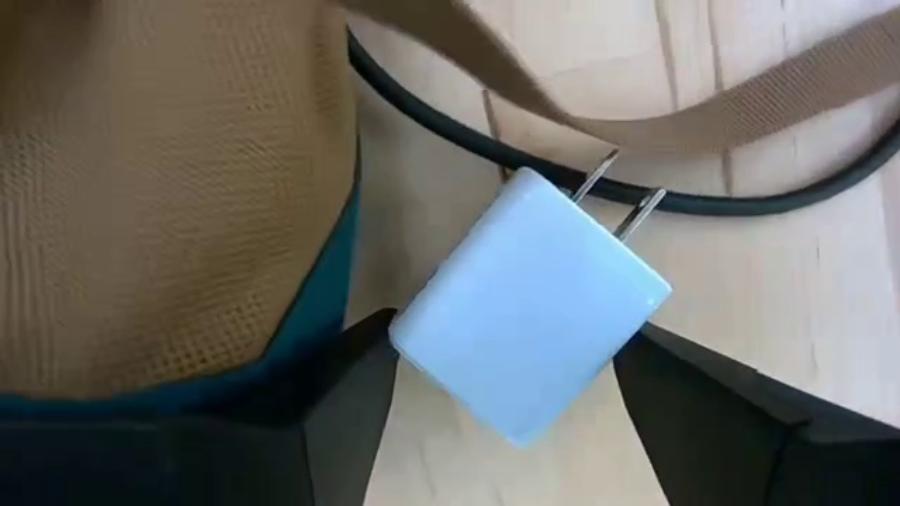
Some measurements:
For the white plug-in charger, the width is 1.4 in.
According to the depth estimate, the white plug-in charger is 3.3 in from the camera.
